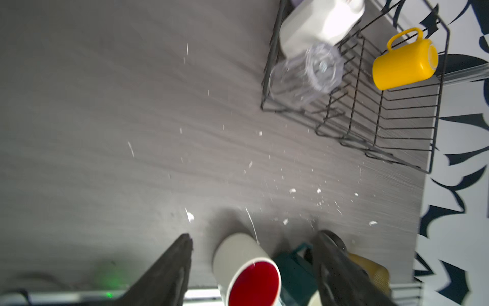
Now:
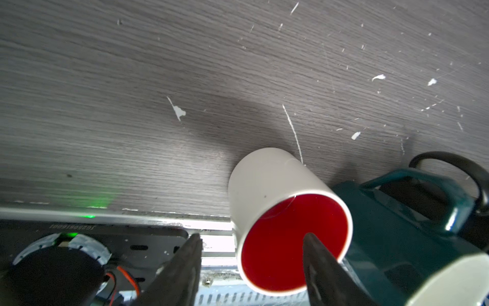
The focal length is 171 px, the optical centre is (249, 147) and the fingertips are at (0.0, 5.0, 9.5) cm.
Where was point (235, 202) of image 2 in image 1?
[219, 271]
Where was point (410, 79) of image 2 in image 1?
[308, 190]
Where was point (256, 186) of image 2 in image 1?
[230, 259]
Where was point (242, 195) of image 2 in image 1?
[223, 266]
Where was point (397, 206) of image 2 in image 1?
[307, 266]
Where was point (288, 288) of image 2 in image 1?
out of view
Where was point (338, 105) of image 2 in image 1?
[274, 206]
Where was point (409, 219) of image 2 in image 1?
[312, 274]
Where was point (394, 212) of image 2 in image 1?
[305, 270]
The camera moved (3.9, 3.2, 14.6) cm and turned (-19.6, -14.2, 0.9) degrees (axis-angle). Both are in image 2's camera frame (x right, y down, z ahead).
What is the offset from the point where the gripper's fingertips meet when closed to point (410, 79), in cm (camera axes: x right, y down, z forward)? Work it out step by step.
Match in image 1: (308, 190)
Lens distortion: small, but non-square pixels can throw off triangulation
Depth ≈ 18.4 cm
Right of the camera ≈ 17.4 cm
Down from the camera ≈ -6.8 cm
Offset = (right, down, depth) - fingertips = (17.4, -6.8, 18.4) - (0.0, 5.0, 9.5) = (17.4, -11.8, 8.9) cm
Is that point where the fingertips would close? no
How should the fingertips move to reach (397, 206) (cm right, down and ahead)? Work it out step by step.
Match in image 1: (307, 266)
Lens distortion: small
Without the rotation = (307, 266) rotated by (19.6, 14.2, -0.9) degrees = (347, 200)
Disparity in x = 347 - 397 = -50 px
Pixels from centre = 347 - 249 = 98 px
Depth = (focal length × move right - pixels from centre × move ahead) / disparity = (171 × 3.9 - 98 × 14.6) / (-50) = (666.9 - 1430.8) / (-50) = -763.9 / (-50) = 15.3 cm
Right of the camera ≈ 13.3 cm
Down from the camera ≈ 5.0 cm
Offset = (right, down, depth) - fingertips = (13.3, 5.0, 15.3) - (0.0, 5.0, 9.5) = (13.3, 0.0, 5.8) cm
Is that point where the fingertips would close? no
